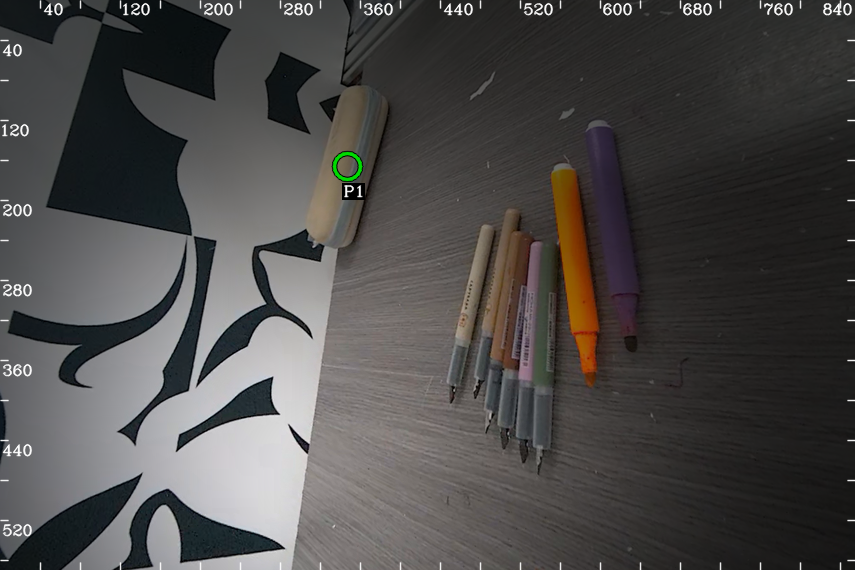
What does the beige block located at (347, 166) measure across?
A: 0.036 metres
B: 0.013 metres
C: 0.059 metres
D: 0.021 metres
C: 0.059 metres

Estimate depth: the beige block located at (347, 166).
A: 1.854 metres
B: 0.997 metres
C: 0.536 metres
C: 0.536 metres

